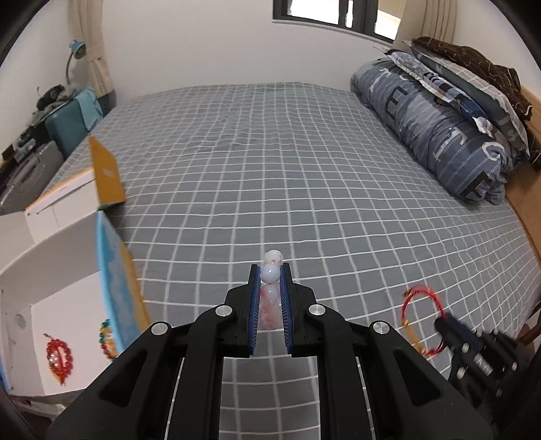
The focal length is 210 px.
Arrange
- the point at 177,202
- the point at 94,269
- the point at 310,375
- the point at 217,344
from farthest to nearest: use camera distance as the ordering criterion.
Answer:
the point at 177,202, the point at 94,269, the point at 310,375, the point at 217,344

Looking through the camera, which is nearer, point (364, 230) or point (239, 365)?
point (239, 365)

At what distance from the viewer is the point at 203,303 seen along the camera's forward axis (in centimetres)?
27.1

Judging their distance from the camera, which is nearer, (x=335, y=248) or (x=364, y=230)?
(x=335, y=248)

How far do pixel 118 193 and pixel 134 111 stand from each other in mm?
738

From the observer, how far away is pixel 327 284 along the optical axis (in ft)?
0.982

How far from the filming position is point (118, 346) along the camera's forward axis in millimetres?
126

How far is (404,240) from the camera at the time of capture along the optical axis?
0.359m

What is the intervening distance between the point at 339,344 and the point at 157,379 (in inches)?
2.46

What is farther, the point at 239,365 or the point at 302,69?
the point at 302,69

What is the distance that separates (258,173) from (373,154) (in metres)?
0.405

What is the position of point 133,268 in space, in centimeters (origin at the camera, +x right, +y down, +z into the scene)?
(-23.3, 8.0, 29.5)

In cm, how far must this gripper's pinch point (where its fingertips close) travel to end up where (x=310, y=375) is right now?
18.7

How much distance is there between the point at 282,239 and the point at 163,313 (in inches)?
9.06

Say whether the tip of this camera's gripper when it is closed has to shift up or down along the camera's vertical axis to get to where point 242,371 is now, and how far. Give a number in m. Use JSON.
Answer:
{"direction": "down", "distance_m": 0.154}

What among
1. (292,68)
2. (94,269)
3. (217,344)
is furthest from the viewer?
(292,68)

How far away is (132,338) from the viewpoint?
0.527ft

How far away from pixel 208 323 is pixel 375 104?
105.9 cm

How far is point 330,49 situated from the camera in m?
0.783

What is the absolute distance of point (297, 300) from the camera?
88 mm

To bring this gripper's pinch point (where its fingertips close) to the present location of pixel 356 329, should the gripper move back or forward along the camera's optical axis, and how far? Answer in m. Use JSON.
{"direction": "back", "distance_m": 0.058}

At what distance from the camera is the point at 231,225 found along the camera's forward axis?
1.237 ft

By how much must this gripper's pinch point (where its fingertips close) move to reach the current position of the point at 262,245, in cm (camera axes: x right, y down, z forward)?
(-1.1, 0.4, 21.7)

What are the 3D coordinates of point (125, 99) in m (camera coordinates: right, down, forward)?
(-0.882, -0.756, 0.885)

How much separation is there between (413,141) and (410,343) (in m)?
0.689

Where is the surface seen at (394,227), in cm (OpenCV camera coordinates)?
(26.4, 1.2, 38.2)

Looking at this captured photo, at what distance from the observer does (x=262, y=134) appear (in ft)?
2.123
